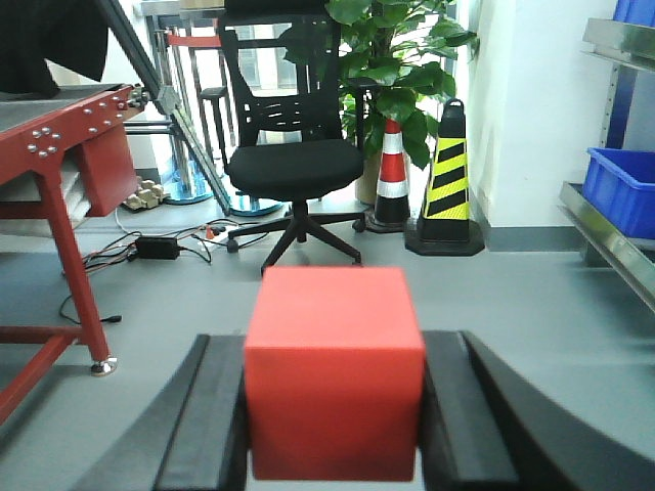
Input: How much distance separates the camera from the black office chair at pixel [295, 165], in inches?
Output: Maybe 73.4 inches.
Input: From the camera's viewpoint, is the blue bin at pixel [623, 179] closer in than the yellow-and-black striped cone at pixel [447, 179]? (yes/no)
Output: yes
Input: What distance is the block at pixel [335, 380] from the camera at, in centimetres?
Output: That's 9.4 centimetres.
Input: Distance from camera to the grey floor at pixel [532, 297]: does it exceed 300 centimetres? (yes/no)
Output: no
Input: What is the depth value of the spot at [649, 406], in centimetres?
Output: Looks like 132.9 centimetres.
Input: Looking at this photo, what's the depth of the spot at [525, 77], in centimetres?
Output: The depth is 181.9 centimetres.
